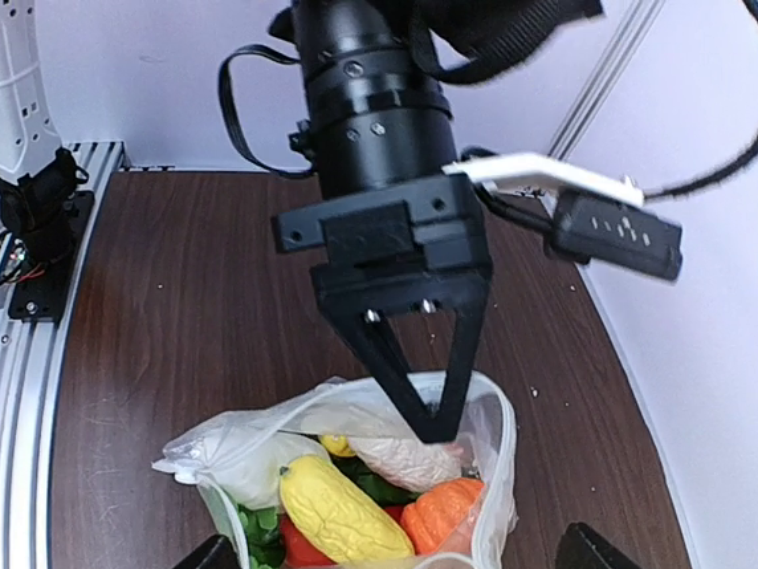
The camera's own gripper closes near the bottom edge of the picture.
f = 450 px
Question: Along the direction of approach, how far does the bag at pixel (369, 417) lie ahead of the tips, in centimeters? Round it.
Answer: The bag at pixel (369, 417) is 11 centimeters ahead.

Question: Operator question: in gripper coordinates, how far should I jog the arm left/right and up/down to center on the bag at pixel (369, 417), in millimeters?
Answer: Move the gripper 13 millimeters to the left and 43 millimeters down.

